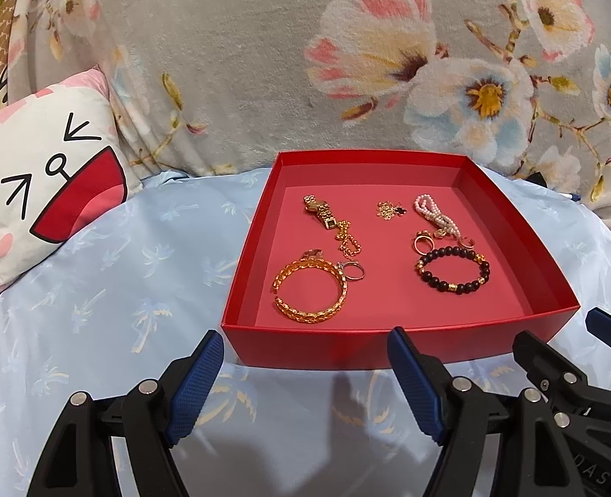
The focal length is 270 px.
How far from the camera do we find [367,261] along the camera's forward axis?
228mm

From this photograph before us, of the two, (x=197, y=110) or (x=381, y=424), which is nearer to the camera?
(x=381, y=424)

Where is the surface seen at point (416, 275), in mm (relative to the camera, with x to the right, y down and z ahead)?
(93, 22, 211)

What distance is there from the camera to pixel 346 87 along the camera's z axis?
0.32m

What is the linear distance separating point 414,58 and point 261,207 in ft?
0.96

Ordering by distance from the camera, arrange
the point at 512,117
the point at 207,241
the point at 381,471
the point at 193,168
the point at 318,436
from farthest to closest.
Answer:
the point at 193,168, the point at 512,117, the point at 207,241, the point at 318,436, the point at 381,471

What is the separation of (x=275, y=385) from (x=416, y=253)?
16.6 centimetres

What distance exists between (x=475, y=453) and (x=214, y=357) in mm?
95

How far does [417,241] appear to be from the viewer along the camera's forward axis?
0.793 ft

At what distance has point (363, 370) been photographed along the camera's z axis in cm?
15.2

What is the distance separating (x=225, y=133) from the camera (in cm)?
39.2

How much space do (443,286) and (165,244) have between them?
0.903 ft

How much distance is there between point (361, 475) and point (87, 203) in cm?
45.7

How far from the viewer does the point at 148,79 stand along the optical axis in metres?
0.32

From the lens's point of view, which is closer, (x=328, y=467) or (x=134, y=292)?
(x=328, y=467)

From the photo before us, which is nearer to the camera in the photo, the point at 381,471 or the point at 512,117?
the point at 381,471

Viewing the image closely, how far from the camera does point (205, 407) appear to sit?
5.25 inches

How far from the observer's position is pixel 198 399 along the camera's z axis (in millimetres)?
79

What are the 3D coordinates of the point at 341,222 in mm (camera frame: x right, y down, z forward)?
(36, -26, 267)

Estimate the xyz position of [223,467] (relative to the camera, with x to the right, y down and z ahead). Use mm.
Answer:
(-44, 116, 103)

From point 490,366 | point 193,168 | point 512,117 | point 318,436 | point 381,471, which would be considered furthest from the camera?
point 193,168

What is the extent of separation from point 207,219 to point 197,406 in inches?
9.67

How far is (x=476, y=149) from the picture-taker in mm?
347
